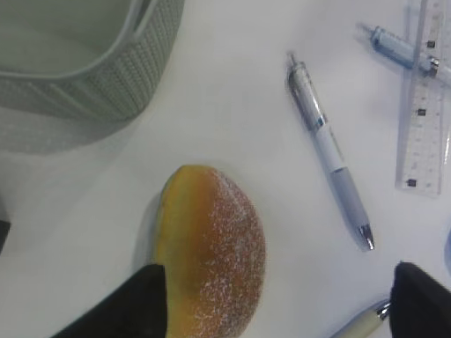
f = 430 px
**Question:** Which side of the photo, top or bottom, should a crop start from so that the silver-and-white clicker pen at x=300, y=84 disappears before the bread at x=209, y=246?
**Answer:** top

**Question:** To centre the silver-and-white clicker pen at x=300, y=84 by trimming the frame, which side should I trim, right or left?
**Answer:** left

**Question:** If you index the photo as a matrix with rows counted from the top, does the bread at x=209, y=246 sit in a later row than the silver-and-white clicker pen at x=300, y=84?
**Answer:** yes

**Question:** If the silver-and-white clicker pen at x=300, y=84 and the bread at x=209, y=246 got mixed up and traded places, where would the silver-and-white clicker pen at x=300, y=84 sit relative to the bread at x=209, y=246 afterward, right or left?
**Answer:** left

